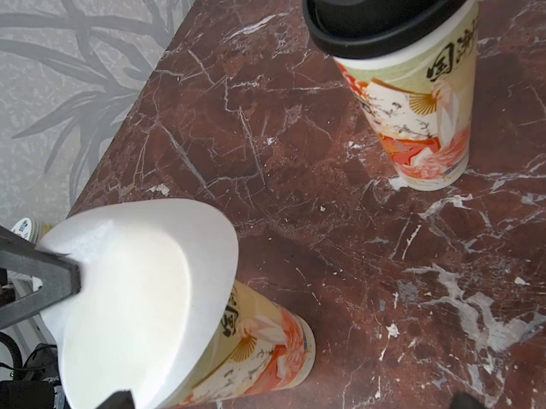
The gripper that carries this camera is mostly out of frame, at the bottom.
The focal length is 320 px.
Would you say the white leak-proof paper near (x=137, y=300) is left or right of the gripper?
I'm going with left.
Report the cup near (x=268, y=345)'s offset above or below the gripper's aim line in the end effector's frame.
Move the gripper 0.066 m down.
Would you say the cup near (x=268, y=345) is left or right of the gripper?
I'm going with left.
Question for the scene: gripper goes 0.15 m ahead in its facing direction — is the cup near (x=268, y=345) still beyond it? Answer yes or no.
no
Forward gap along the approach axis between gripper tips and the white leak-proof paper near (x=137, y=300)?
0.055 m.
